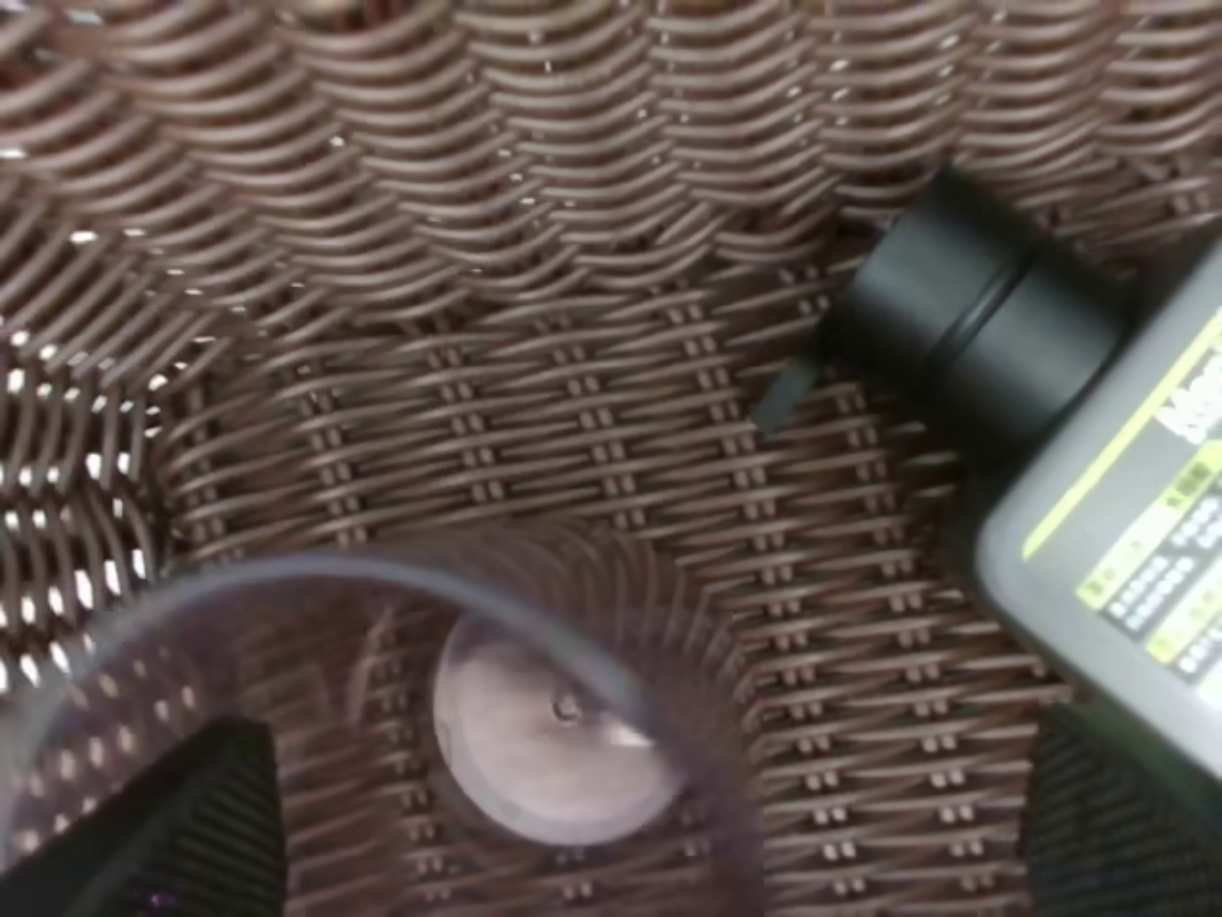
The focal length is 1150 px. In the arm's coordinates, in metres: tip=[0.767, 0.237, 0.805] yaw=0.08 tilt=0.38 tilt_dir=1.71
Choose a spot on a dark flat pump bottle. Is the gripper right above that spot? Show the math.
Dark flat pump bottle: pixel (1116, 516)
Where the gripper would land: (649, 632)
Gap right in the picture: about 0.057 m
Gap up in the picture: about 0.023 m
Picture right, in the arm's axes = (cos(yaw), sin(yaw)) = (cos(0.08), sin(0.08)) = (0.997, 0.080)
Picture up, in the arm's axes = (-sin(yaw), cos(yaw)) = (-0.080, 0.997)
Move = gap right * picture right + gap up * picture up = 0.057 * (0.997, 0.080) + 0.023 * (-0.080, 0.997) = (0.055, 0.027) m
Goal = tip + move = (0.767, 0.237) + (0.055, 0.027) = (0.822, 0.264) m
Distance to move = sqrt(0.055^2 + 0.027^2) = 0.061 m
Lined up (within 0.02 m)? 0.061 >= 0.02, so no
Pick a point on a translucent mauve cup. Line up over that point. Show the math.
Translucent mauve cup: pixel (554, 723)
Where the gripper would land: (649, 632)
Gap right in the picture: about -0.017 m
Gap up in the picture: about -0.016 m
Picture right, in the arm's axes = (cos(yaw), sin(yaw)) = (cos(0.08), sin(0.08)) = (0.997, 0.080)
Picture up, in the arm's axes = (-sin(yaw), cos(yaw)) = (-0.080, 0.997)
Move = gap right * picture right + gap up * picture up = -0.017 * (0.997, 0.080) + (-0.016) * (-0.080, 0.997) = (-0.016, -0.017) m
Goal = tip + move = (0.767, 0.237) + (-0.016, -0.017) = (0.751, 0.220) m
Distance to move = sqrt((-0.016)^2 + (-0.017)^2) = 0.023 m
Already lined up (within 0.02 m)? 0.023 >= 0.02, so no
